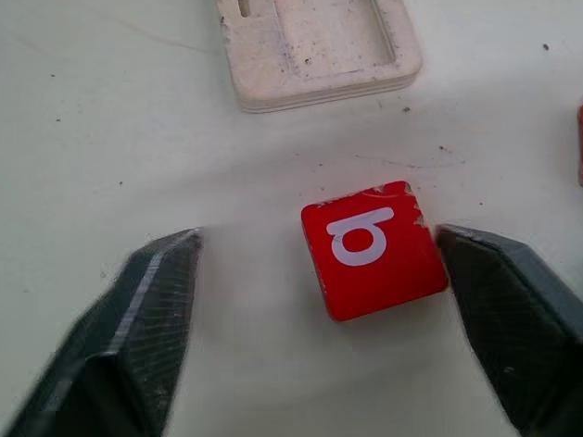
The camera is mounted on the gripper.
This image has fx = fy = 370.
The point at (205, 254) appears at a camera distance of 0.104 meters.
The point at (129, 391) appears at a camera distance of 0.060 meters.
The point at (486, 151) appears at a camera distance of 0.113 meters.
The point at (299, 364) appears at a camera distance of 0.095 meters.
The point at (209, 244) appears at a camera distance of 0.105 meters.
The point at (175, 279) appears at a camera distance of 0.079 meters.
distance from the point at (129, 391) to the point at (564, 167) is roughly 0.129 meters
